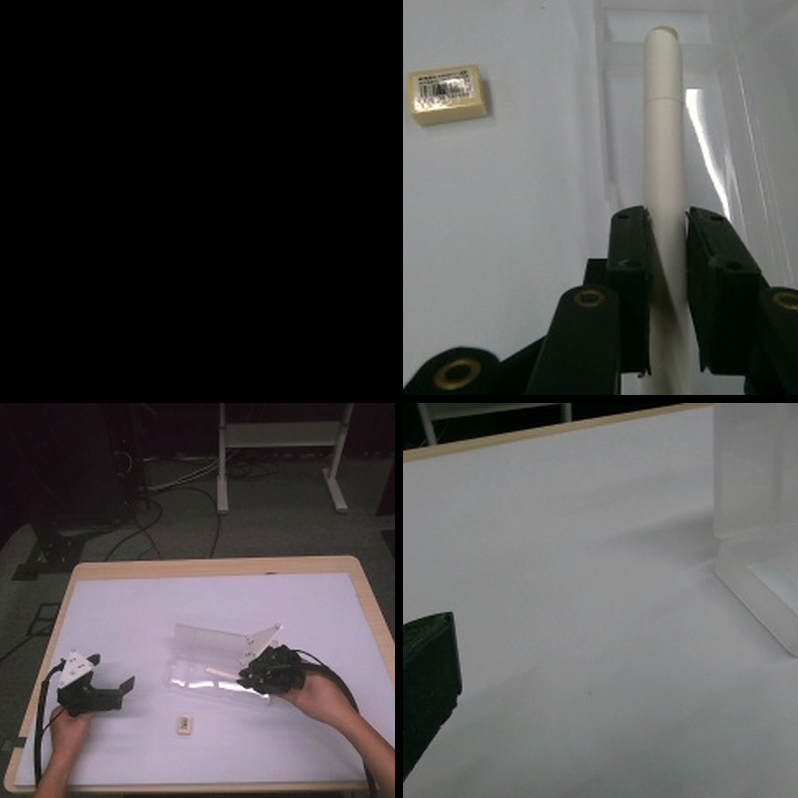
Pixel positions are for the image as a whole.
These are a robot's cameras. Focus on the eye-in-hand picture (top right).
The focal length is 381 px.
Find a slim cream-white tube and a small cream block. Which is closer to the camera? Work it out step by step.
Slim cream-white tube: pixel (660, 132), depth ≈ 10.6 cm
Small cream block: pixel (447, 91), depth ≈ 17.7 cm
Compare the depths: 10.6 < 17.7
Answer: slim cream-white tube
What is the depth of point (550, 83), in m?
0.20
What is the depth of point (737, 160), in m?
0.20
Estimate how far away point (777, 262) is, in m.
0.18
